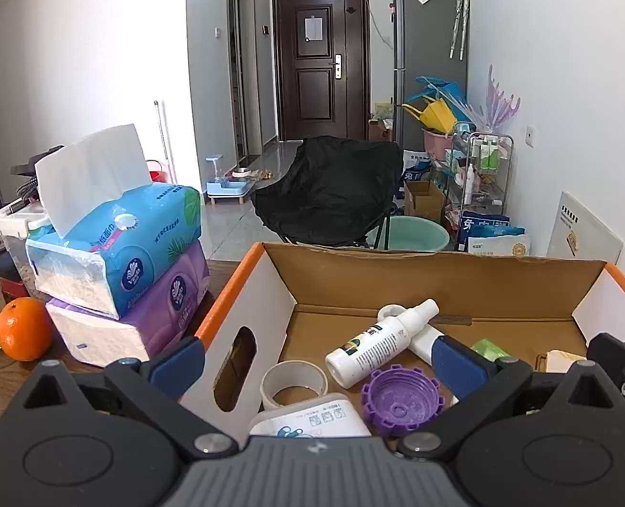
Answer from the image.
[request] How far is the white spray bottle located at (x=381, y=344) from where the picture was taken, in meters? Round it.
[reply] 0.23 meters
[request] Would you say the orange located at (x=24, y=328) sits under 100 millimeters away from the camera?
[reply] nope
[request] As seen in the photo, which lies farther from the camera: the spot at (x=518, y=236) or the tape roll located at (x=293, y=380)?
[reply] the spot at (x=518, y=236)
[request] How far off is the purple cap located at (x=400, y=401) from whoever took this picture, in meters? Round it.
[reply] 0.21 meters
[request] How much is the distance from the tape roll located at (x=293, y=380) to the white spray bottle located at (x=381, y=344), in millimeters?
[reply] 65 millimeters
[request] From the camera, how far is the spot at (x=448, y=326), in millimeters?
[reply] 290 millimeters
